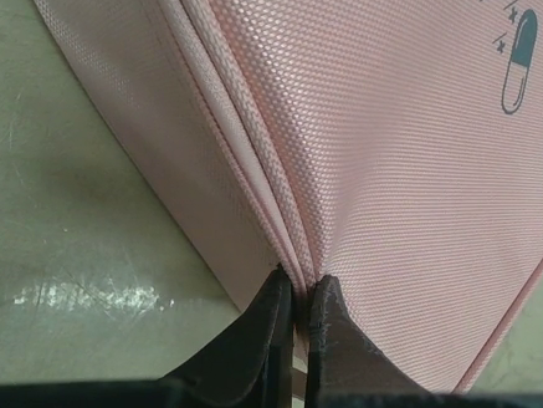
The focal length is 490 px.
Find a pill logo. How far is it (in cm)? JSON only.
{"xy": [515, 83], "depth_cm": 19.4}
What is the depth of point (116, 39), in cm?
12.9
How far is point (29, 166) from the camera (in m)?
0.159
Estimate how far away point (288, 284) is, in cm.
12.5
